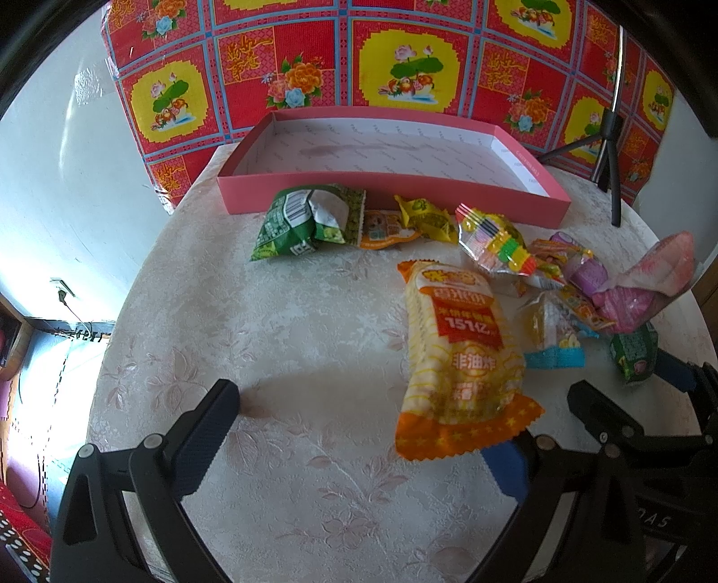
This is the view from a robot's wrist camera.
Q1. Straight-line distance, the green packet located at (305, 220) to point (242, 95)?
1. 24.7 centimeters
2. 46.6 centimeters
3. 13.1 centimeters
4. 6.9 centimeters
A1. 1. 24.7 centimeters

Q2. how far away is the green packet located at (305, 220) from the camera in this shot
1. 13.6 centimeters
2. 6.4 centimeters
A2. 1. 13.6 centimeters

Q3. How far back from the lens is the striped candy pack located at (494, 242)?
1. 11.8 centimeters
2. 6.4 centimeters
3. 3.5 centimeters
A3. 1. 11.8 centimeters

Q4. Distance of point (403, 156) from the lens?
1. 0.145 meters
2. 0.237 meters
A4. 2. 0.237 meters

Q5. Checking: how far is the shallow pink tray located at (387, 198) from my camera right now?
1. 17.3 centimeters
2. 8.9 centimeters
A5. 1. 17.3 centimeters

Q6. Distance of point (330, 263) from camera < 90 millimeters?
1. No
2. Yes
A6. 1. No

